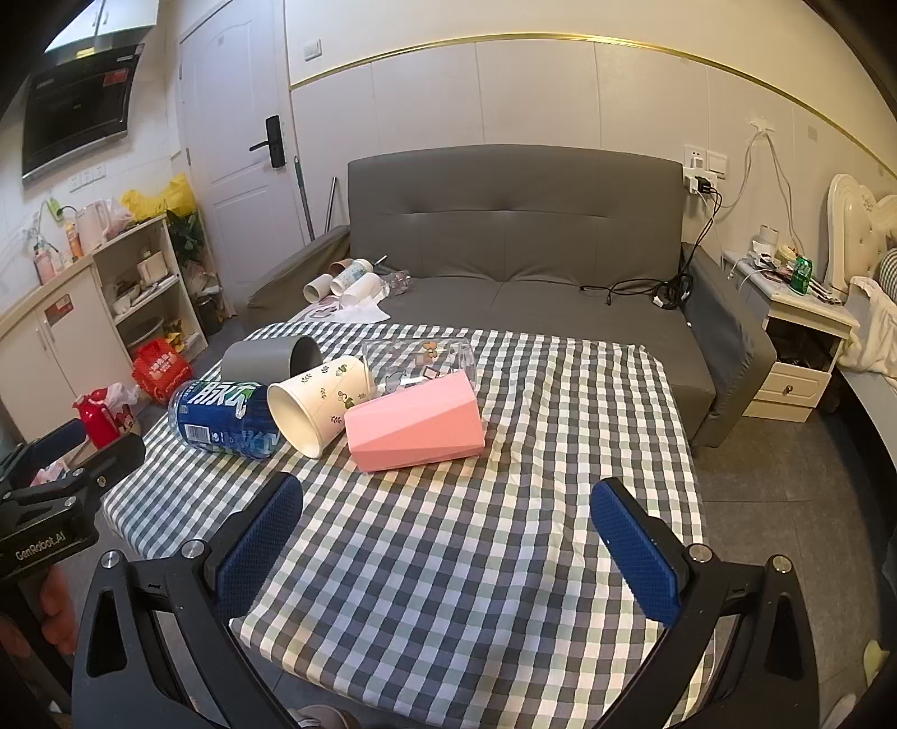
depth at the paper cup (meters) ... 0.259
